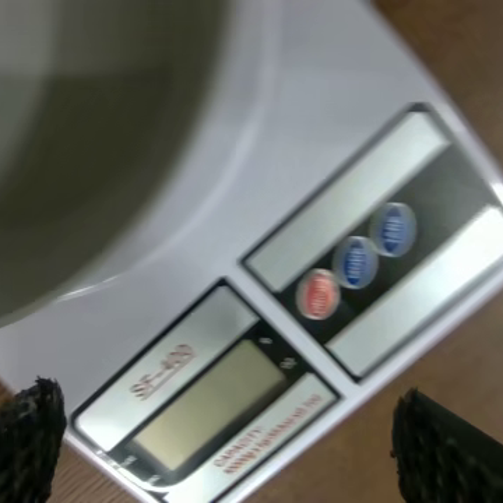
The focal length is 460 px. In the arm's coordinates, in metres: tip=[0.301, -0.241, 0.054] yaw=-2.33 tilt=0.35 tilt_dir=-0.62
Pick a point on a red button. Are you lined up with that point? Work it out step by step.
Red button: at (317, 295)
Where the gripper would land: (240, 348)
Offset right in the image ≈ 0.023 m
Offset up in the image ≈ 0.016 m
Image right, in the arm's axes = (cos(yaw), sin(yaw)) = (cos(-2.33), sin(-2.33)) = (-0.688, -0.725)
Image up, in the arm's axes = (-sin(yaw), cos(yaw)) = (0.725, -0.688)
Move = offset right · image right + offset up · image up = 0.023 · (-0.688, -0.725) + 0.016 · (0.725, -0.688) = (-0.004, -0.028) m
New position = tip + move = (0.301, -0.241) + (-0.004, -0.028) = (0.297, -0.269) m
Distance to move = √((-0.004)² + (-0.028)²) = 0.028 m
Lined up (within 0.02 m)? 0.028 ≥ 0.02, so no
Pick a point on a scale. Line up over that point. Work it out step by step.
Scale: at (274, 292)
Where the gripper would land: (240, 348)
Offset right in the image ≈ 0.010 m
Offset up in the image ≈ 0.018 m
Image right, in the arm's axes = (cos(yaw), sin(yaw)) = (cos(-2.33), sin(-2.33)) = (-0.688, -0.725)
Image up, in the arm's axes = (-sin(yaw), cos(yaw)) = (0.725, -0.688)
Move = offset right · image right + offset up · image up = 0.010 · (-0.688, -0.725) + 0.018 · (0.725, -0.688) = (0.006, -0.020) m
New position = tip + move = (0.301, -0.241) + (0.006, -0.020) = (0.307, -0.261) m
Distance to move = √(0.006² + (-0.020)²) = 0.021 m
Lined up to begin with (within 0.02 m)? 0.021 ≥ 0.02, so no
